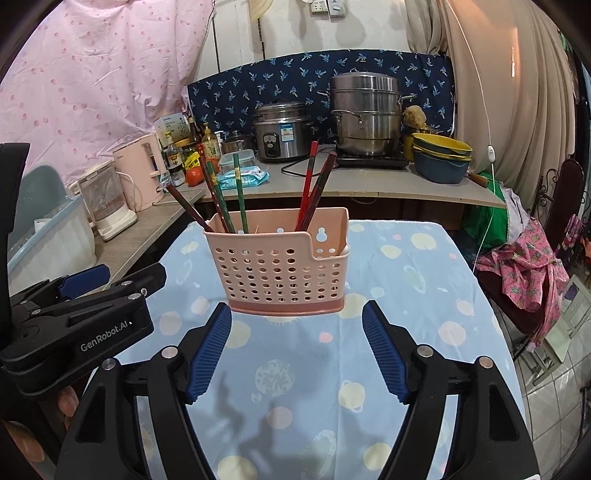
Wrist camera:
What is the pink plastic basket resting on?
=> It is resting on the table covered with a light blue patterned cloth.
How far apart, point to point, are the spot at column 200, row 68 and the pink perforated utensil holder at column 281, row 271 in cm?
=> 143.2 centimeters.
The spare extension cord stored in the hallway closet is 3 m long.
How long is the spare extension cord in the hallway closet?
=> 3 m
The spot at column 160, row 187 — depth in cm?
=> 70.2 centimeters.
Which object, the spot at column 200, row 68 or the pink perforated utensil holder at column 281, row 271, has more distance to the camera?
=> The spot at column 200, row 68.
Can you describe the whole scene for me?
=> A black gripper with blue pads reaches over a table covered with a light blue patterned cloth, where a plastic basket holds several sticks. Behind it is a cluttered kitchen counter with pots, bottles and appliances. Curtains hang at both sides, and clothes are draped over a chair on the right.
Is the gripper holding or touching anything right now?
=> No, its jaws are open and not touching anything.
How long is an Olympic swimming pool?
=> 50 metres
